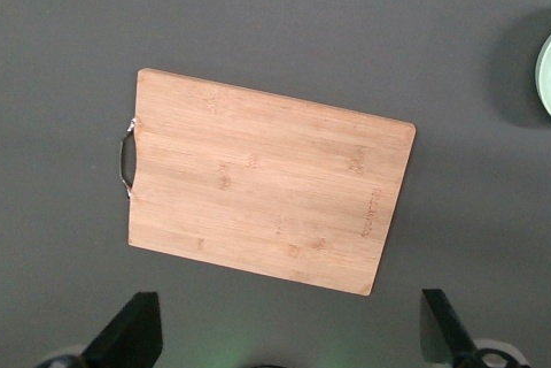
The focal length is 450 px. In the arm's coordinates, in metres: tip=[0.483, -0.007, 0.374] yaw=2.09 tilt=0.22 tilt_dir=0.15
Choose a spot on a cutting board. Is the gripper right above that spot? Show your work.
Cutting board: pixel (262, 183)
Where the gripper would land: (336, 113)
Offset right in the image ~ -0.092 m
Offset up in the image ~ -0.088 m
Image right, in the arm's axes = (cos(yaw), sin(yaw)) = (cos(2.09), sin(2.09)) = (-0.496, 0.868)
Image up, in the arm's axes = (-sin(yaw), cos(yaw)) = (-0.868, -0.496)
Move = offset right * image right + offset up * image up = -0.092 * (-0.496, 0.868) + (-0.088) * (-0.868, -0.496) = (0.122, -0.036) m
New position = tip + move = (0.483, -0.007) + (0.122, -0.036) = (0.605, -0.043) m
Length of the move = sqrt(0.122**2 + (-0.036)**2) = 0.127 m
Lined up (within 0.02 m)? 0.127 >= 0.02, so no
